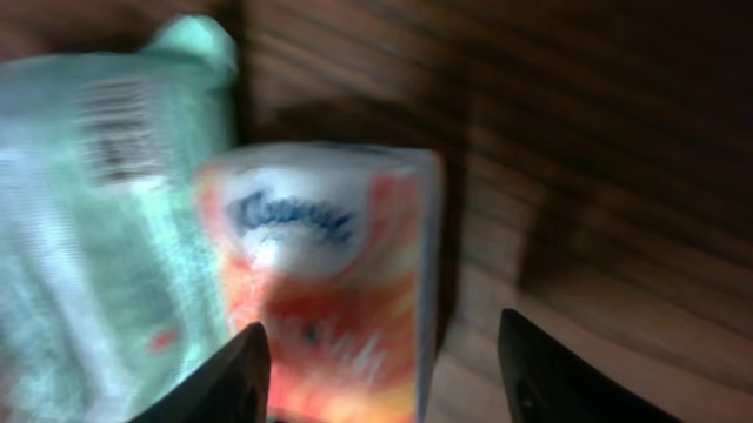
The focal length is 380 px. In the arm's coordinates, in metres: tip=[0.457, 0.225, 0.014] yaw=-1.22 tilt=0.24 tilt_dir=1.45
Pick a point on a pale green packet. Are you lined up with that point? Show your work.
Pale green packet: pixel (115, 119)
Where the gripper would land: (372, 350)
Error right in the picture ≈ -0.058 m
Error up in the picture ≈ 0.055 m
Picture right, in the arm's axes = (cos(yaw), sin(yaw)) = (cos(-1.22), sin(-1.22)) = (0.344, -0.939)
Picture up, in the arm's axes = (-sin(yaw), cos(yaw)) = (0.939, 0.344)
Move = error right * picture right + error up * picture up = -0.058 * (0.344, -0.939) + 0.055 * (0.939, 0.344) = (0.032, 0.073) m
Target = tip + move = (0.457, 0.225) + (0.032, 0.073) = (0.489, 0.298) m
Distance to move = sqrt(0.032^2 + 0.073^2) = 0.080 m
Lined up (within 0.02 m)? 0.080 >= 0.02, so no
